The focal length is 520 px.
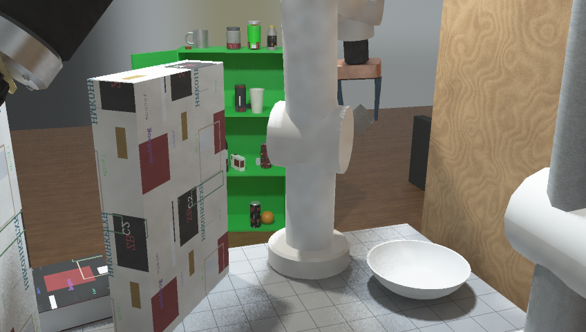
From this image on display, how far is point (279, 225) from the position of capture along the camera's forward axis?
8.892 ft

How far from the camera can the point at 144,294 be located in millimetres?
573

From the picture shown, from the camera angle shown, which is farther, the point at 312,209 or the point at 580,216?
the point at 312,209

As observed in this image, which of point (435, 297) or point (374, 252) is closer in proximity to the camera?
point (435, 297)

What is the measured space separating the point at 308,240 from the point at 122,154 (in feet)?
1.036

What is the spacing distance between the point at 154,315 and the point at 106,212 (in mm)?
128

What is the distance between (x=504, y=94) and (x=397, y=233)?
29.6cm

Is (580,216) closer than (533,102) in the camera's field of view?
Yes

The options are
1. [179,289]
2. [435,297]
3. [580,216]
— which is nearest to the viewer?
[580,216]

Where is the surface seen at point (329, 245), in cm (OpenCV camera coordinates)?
(5.5, 11.8, 76.6)

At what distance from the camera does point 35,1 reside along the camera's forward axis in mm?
315

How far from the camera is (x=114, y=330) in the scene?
0.606 metres

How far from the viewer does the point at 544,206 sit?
1.539 feet

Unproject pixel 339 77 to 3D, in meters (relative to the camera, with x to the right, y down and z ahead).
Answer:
(0.091, -0.174, 1.018)

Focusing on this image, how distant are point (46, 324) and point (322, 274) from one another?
356 millimetres

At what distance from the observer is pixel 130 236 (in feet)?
1.823

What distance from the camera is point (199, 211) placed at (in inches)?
25.72

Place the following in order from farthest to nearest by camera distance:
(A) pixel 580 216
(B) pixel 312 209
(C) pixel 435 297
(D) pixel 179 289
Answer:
(B) pixel 312 209 → (C) pixel 435 297 → (D) pixel 179 289 → (A) pixel 580 216

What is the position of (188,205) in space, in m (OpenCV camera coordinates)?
(-0.126, 0.047, 0.627)

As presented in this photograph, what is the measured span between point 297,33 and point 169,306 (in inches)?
14.28

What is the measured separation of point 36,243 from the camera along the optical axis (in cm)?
250.1

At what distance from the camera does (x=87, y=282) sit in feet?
2.178

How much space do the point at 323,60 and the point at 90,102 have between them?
28.5 cm
